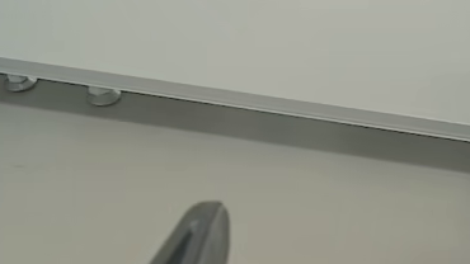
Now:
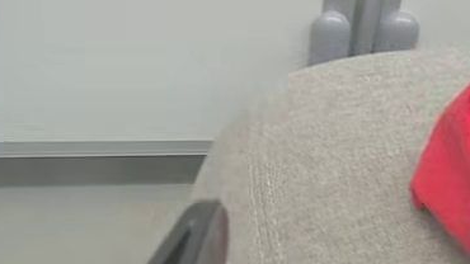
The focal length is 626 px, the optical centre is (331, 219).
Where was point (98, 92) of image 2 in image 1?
[400, 61]
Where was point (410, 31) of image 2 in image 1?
out of view
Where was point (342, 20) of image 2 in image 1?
out of view
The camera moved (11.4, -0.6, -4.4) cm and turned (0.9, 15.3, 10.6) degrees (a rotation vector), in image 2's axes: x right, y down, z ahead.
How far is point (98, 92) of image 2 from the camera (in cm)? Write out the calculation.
Same point in image 1: (400, 61)
Lens distortion: small
With the camera's turn undone = (400, 61) rotated by (-0.9, -15.3, -10.6) degrees = (203, 75)
Parallax in x = 203 − 98 = 105 px
Pixels from centre = 203 − 331 = -128 px
Depth = (focal length × move right − pixels from centre × move ahead) ÷ parallax = (626 × 11.4 − (-128) × (-4.4)) ÷ 105 = (7136.4 − 563.2) ÷ 105 = 6573.2 ÷ 105 = 62.6 cm
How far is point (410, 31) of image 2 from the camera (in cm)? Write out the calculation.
Same point in image 1: out of view, so can't triangulate
Depth by eye ≈ 62.5 cm
